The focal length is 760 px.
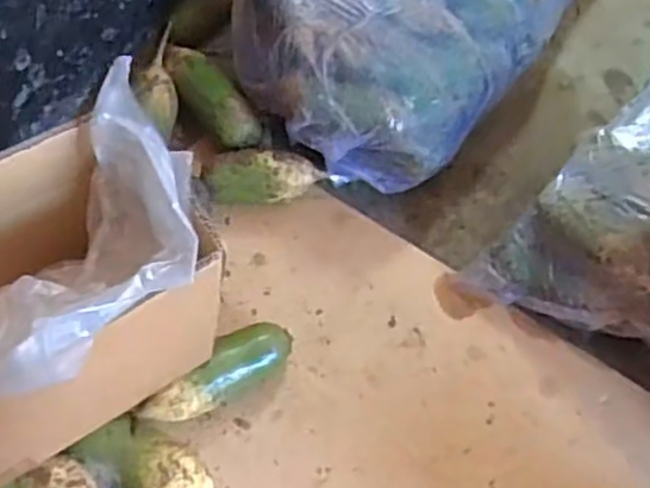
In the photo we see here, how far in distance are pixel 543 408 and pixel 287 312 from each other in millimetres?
282

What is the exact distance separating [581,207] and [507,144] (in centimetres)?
22.3

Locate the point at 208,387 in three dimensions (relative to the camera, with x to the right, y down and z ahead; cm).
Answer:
(-11.1, 13.6, 74.0)

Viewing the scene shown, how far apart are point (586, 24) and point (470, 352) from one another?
1.633 ft

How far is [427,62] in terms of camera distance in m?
0.799

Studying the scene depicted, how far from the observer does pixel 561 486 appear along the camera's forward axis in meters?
0.773

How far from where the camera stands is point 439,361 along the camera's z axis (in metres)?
0.829

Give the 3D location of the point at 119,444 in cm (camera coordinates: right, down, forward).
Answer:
(-18.6, 18.0, 70.2)

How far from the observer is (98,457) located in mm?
701

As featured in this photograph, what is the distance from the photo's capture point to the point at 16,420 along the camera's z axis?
1.911 feet

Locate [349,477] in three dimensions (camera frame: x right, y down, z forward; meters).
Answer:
(0.023, 0.227, 0.768)

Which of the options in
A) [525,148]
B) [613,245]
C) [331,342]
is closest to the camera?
[613,245]

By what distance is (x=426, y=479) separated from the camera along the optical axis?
77.0cm

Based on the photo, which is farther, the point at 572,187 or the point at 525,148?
the point at 525,148

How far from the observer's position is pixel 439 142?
0.824m

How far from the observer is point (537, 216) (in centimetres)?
77.8

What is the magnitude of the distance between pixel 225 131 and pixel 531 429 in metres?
0.460

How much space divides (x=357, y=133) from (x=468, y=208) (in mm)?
204

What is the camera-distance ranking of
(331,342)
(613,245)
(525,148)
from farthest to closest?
(525,148)
(331,342)
(613,245)

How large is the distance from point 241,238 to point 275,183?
0.262 feet

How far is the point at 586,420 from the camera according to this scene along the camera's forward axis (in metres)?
0.796

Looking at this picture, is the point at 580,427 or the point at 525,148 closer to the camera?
the point at 580,427

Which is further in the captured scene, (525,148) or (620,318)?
(525,148)
